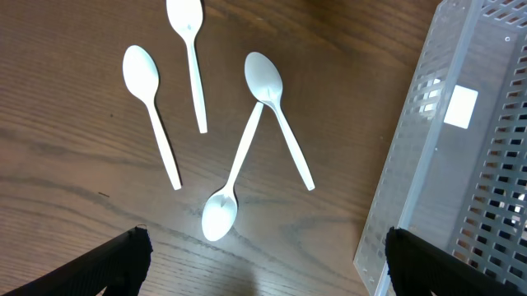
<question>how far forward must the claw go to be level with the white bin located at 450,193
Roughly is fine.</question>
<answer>18 centimeters.</answer>
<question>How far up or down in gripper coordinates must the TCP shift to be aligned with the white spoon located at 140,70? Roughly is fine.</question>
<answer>Up by 2 centimeters.</answer>
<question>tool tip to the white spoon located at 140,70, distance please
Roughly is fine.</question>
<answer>27 centimeters.</answer>
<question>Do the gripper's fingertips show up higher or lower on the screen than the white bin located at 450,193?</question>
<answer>Lower.</answer>
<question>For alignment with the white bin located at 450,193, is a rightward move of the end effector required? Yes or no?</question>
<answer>Yes.</answer>
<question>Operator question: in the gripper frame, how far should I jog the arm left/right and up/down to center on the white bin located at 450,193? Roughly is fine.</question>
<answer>Right by 22 centimeters, down by 11 centimeters.</answer>
